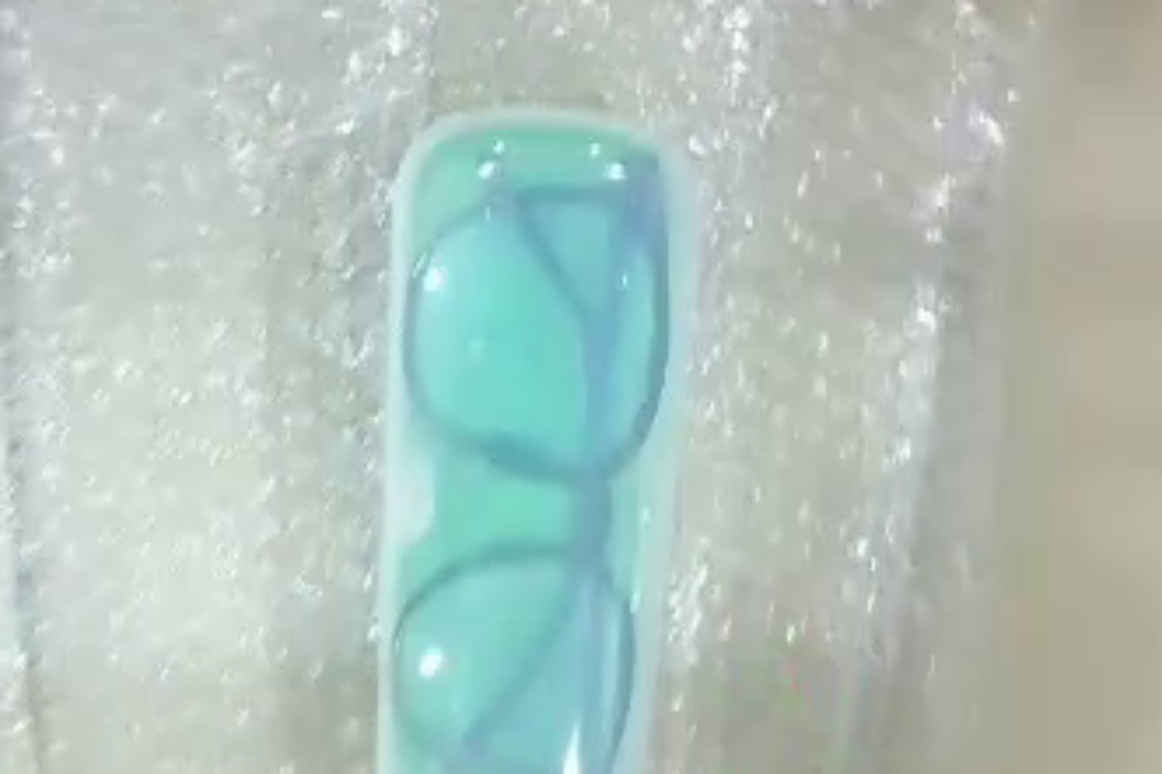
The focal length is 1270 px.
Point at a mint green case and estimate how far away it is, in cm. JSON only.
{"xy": [540, 302], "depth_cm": 23.8}
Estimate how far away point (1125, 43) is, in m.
0.21
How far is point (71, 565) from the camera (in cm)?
27.4
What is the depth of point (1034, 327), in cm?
25.4
